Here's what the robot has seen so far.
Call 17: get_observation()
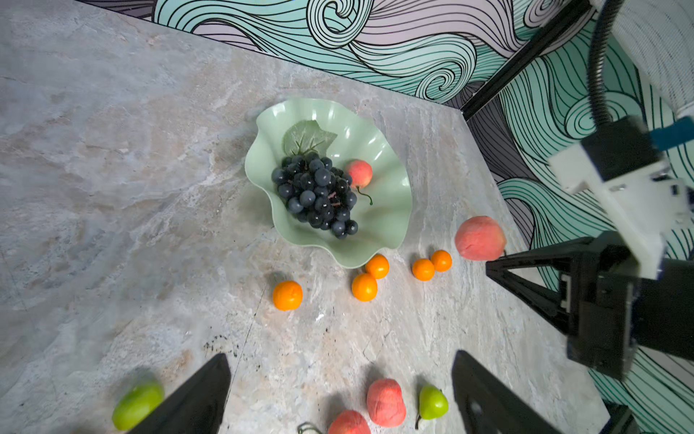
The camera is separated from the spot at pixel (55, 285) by 20.4 centimeters.
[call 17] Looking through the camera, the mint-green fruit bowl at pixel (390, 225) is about 33.1 centimeters away.
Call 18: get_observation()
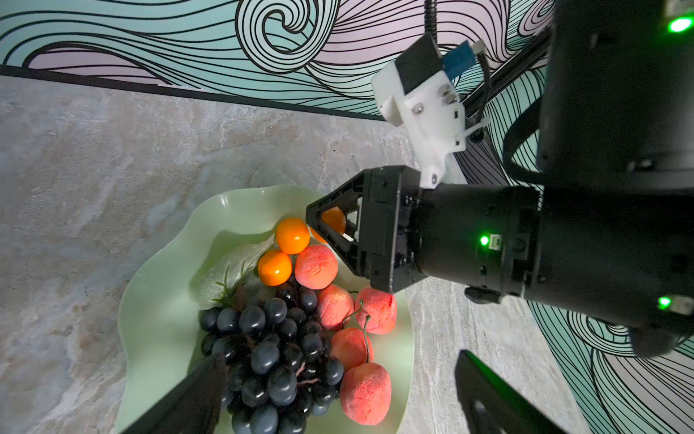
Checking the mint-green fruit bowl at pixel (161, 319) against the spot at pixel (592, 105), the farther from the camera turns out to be the mint-green fruit bowl at pixel (161, 319).
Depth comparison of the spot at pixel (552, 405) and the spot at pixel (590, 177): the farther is the spot at pixel (552, 405).
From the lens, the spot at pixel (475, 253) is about 12.4 centimeters away.
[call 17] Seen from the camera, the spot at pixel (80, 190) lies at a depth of 23.7 centimeters.
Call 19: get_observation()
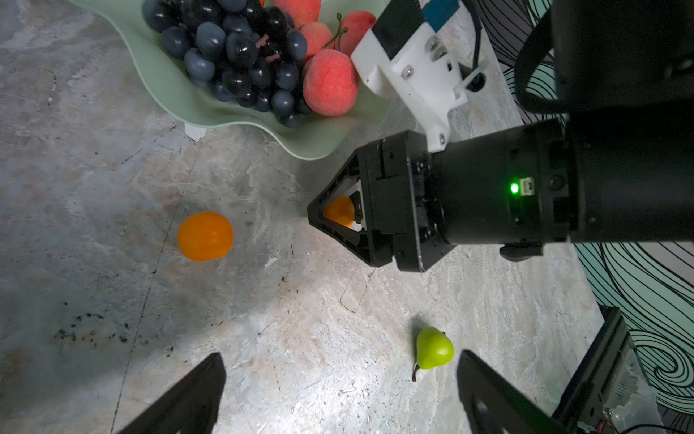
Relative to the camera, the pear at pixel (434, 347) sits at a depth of 21.8 centimeters.
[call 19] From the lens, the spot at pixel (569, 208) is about 10.1 centimeters away.
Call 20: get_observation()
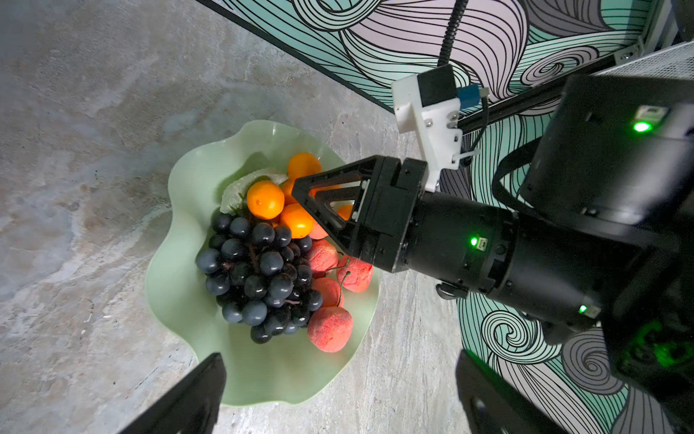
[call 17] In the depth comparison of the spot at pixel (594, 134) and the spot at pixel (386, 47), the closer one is the spot at pixel (594, 134).
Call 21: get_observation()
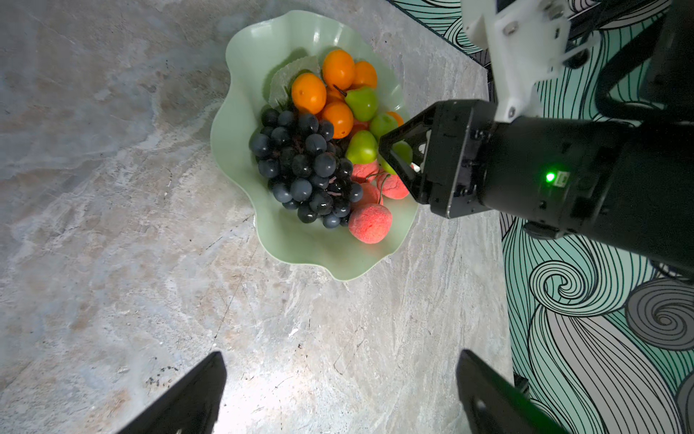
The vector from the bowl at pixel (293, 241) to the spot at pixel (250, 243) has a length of 5.0 centimeters.
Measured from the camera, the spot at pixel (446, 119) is 14.9 centimeters away.
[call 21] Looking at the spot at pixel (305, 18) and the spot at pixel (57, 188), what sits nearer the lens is the spot at pixel (57, 188).
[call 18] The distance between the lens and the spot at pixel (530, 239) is 11.0 centimeters.
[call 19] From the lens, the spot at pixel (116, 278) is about 14.8 centimeters away.
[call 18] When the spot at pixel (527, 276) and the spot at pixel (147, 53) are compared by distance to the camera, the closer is the spot at pixel (527, 276).
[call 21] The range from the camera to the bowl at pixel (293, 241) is 21.3 centimeters.
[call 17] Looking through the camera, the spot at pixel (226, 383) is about 9.0 centimeters away.
